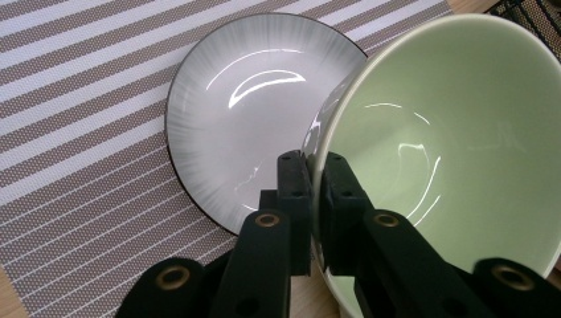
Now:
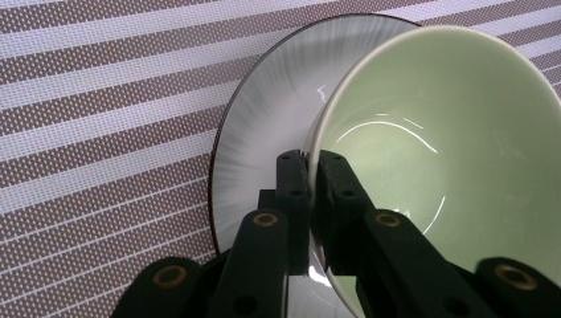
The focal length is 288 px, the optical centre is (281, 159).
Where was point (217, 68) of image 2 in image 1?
[166, 71]
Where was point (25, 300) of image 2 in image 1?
[70, 235]
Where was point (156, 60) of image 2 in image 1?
[125, 73]
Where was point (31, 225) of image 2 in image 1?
[65, 190]
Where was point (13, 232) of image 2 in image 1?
[55, 195]
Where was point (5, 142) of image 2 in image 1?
[41, 141]
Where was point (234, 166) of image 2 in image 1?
[183, 128]
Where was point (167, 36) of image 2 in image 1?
[129, 57]
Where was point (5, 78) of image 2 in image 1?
[34, 102]
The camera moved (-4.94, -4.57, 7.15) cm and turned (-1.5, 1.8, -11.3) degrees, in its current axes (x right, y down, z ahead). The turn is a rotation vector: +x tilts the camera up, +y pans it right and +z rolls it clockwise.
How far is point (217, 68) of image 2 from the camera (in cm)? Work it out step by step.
Match in image 1: (166, 71)
Lens distortion: small
Corrected for the turn = (166, 71) rotated by (1.5, -1.8, 11.3) degrees = (175, 39)
Parallax in x = 175 - 217 = -42 px
Pixels from centre = 175 - 281 = -106 px
Depth = (focal length * move right - pixels from centre * move ahead) / parallax = (288 * (-4.94) - (-106) * 7.15) / (-42) = (-1422.72 - (-757.9)) / (-42) = -664.82 / (-42) = 15.8 cm
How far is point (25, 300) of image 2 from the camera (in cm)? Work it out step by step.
Match in image 1: (70, 235)
Lens distortion: small
Corrected for the turn = (70, 235) rotated by (1.5, -1.8, 11.3) degrees = (46, 184)
Parallax in y = 184 - 300 = -116 px
Pixels from centre = 184 - 159 = 25 px
Depth = (focal length * move down - pixels from centre * move ahead) / parallax = (288 * (-4.57) - 25 * 7.15) / (-116) = (-1316.16 - 178.75) / (-116) = -1494.91 / (-116) = 12.9 cm
